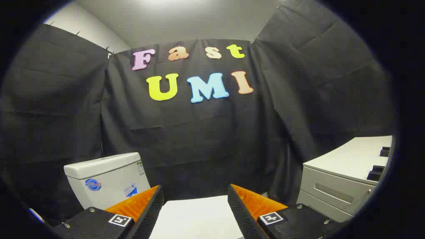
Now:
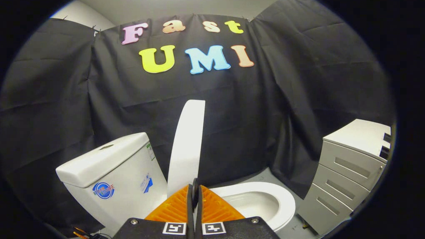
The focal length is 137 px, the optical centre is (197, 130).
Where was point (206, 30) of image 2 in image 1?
[207, 56]
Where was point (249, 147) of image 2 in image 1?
[246, 172]
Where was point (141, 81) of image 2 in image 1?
[146, 107]
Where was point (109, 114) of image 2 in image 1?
[117, 134]
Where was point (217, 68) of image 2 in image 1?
[216, 97]
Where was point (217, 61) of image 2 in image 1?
[216, 89]
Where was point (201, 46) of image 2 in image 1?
[202, 74]
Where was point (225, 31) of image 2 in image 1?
[226, 57]
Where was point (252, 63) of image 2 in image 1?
[252, 90]
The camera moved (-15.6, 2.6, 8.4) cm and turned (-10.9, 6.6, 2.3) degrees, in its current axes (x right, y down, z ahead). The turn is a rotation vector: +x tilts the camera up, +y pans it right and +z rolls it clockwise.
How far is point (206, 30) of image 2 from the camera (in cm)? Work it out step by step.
Match in image 1: (207, 56)
Lens distortion: too large to triangulate
Depth by eye ≈ 108.7 cm
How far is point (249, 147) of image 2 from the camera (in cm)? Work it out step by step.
Match in image 1: (246, 172)
Lens distortion: too large to triangulate
Depth by eye ≈ 122.0 cm
